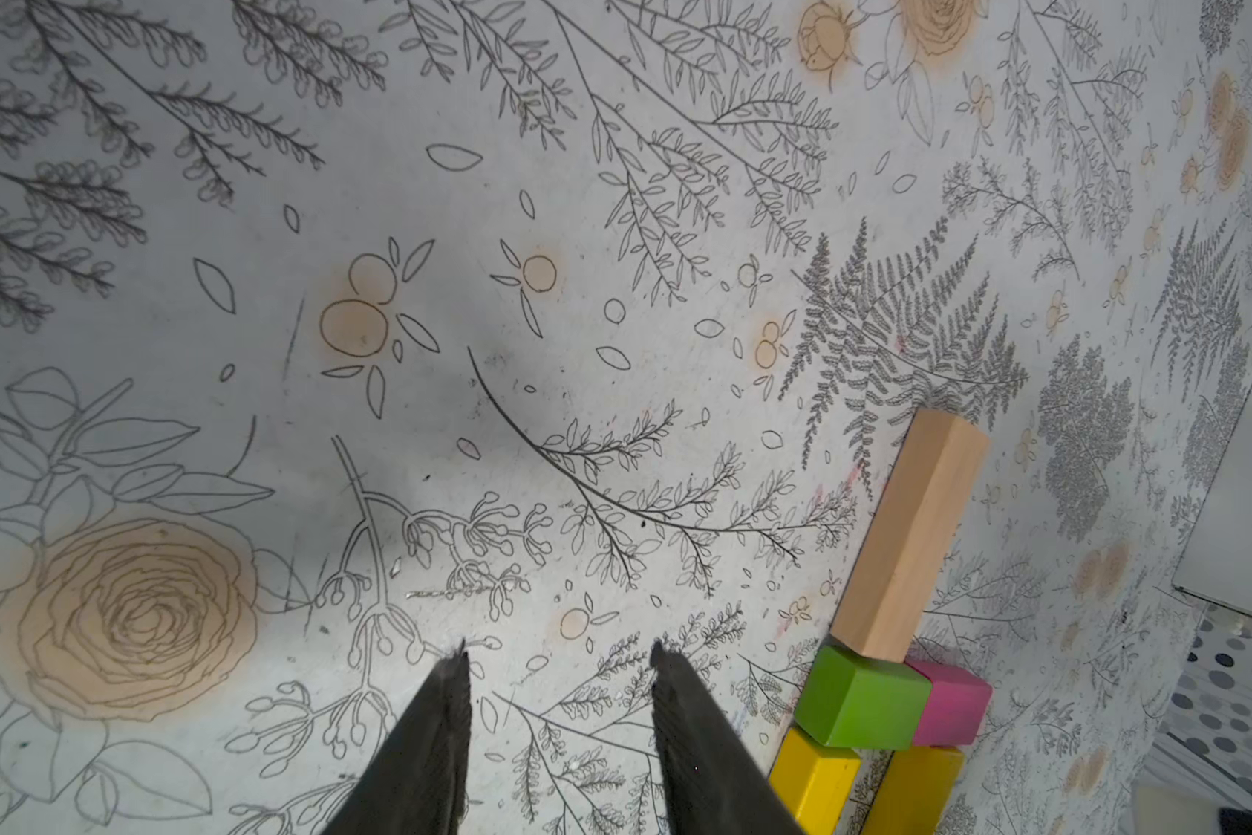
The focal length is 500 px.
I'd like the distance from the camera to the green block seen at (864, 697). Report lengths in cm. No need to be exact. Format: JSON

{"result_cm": 18}

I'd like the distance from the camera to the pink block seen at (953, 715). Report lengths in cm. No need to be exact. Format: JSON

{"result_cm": 22}

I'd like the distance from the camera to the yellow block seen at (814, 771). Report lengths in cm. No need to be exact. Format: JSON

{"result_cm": 18}

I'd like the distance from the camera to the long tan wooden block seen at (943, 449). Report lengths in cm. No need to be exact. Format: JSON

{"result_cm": 18}

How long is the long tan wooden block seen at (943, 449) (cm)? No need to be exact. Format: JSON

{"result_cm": 9}

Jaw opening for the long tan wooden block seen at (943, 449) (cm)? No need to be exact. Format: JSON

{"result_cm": 3}

